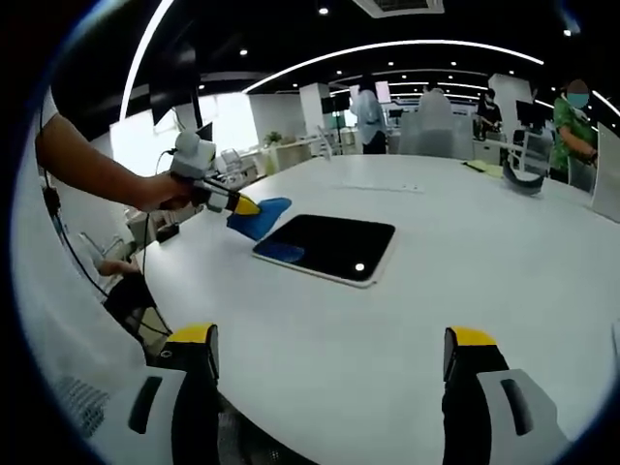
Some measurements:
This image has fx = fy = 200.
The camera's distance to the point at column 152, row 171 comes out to 2956 millimeters.
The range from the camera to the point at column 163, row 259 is 416 millimeters.
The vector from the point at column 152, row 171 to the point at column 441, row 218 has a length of 4749 millimeters.
